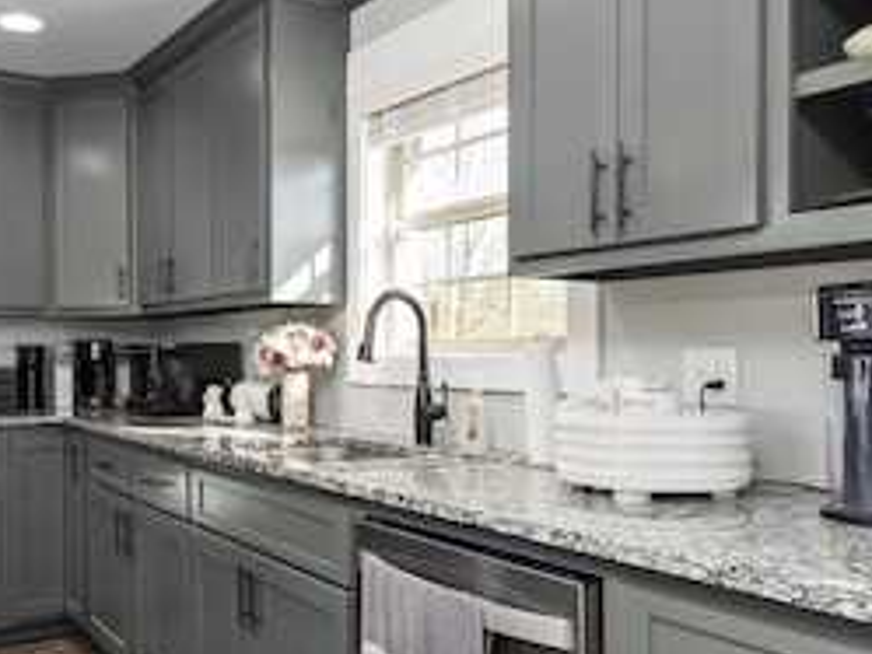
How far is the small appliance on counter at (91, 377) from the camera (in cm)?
440.2
